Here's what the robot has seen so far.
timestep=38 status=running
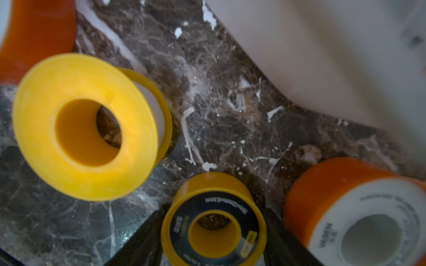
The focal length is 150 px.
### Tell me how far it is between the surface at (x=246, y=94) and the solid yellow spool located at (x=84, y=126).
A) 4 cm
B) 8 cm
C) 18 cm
B

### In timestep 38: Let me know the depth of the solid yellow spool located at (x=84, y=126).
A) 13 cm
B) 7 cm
B

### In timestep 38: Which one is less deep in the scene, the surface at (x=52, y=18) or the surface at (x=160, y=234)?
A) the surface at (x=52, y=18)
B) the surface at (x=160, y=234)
A

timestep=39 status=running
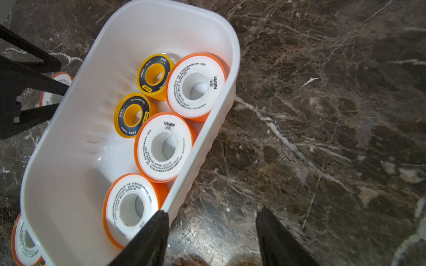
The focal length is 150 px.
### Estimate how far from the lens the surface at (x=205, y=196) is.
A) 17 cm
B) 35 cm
A

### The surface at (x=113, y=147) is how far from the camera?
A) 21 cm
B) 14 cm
A

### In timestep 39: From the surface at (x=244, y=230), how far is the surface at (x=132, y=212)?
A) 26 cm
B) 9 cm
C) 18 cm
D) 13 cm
D

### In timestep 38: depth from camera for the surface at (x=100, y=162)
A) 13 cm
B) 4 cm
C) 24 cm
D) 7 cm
D

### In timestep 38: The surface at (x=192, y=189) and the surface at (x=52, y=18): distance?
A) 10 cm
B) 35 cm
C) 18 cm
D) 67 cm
A

